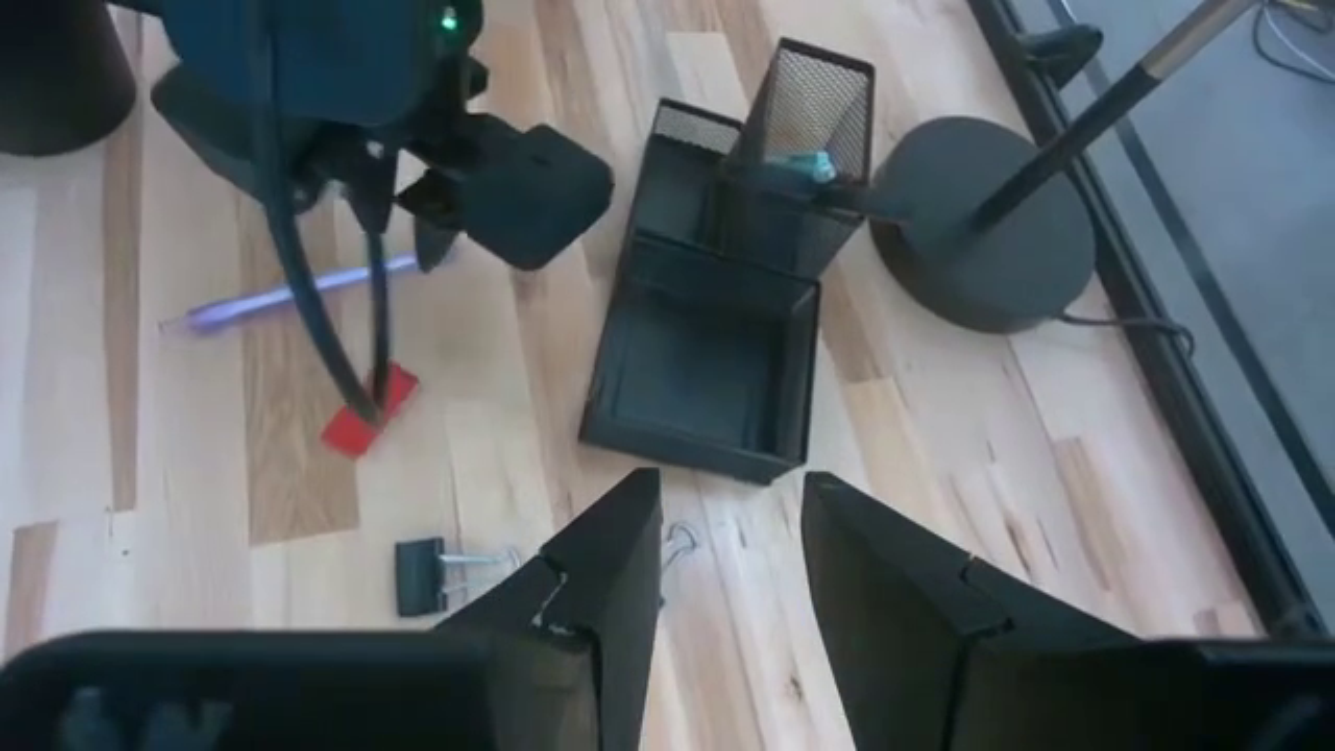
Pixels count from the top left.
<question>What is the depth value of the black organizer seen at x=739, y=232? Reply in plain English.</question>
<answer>The depth is 13.5 in.</answer>
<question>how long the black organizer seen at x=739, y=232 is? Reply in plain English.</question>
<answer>My estimate is 8.8 in.</answer>
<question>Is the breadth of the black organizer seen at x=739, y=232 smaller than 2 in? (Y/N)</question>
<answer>N.</answer>
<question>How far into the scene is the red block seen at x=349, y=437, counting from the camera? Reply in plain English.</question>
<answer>That's 12.6 in.</answer>
